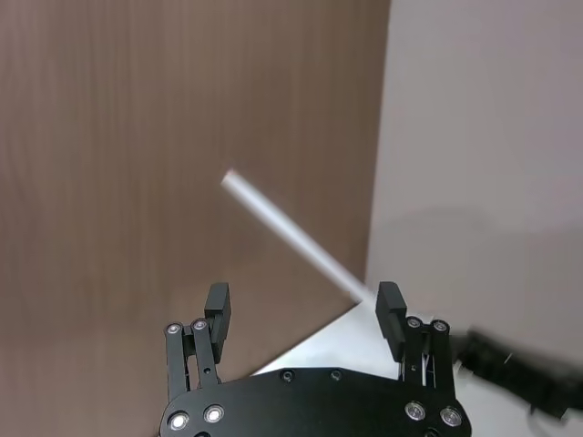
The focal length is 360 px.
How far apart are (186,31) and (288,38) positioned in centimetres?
16.9

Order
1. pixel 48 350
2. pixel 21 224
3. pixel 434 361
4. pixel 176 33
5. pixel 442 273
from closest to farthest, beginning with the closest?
pixel 434 361 < pixel 21 224 < pixel 48 350 < pixel 176 33 < pixel 442 273

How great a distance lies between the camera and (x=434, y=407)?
0.125m

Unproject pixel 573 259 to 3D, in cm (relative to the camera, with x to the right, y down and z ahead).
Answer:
(44.1, 6.2, 55.3)

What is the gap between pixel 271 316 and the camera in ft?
1.949

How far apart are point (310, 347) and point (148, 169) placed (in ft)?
1.455

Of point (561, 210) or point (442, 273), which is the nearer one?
point (561, 210)

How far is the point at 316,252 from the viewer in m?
0.657

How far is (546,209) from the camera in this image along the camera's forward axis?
0.568 m

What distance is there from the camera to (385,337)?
0.165m

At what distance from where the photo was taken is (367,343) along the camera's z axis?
681 millimetres

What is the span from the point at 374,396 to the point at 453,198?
2.017 feet

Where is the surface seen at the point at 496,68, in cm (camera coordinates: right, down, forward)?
(33.8, -24.9, 58.3)

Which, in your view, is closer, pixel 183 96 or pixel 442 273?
pixel 183 96

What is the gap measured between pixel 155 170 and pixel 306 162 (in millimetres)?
266

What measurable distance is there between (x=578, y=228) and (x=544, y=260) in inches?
2.83

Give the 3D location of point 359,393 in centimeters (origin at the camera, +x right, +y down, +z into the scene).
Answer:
(2.5, 6.4, 13.1)

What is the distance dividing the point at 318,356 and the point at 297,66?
0.482 m

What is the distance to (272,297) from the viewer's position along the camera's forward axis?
0.585m

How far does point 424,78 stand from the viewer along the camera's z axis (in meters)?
0.668

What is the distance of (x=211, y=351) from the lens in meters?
0.150

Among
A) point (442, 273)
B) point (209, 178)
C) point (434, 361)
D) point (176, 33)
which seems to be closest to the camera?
point (434, 361)
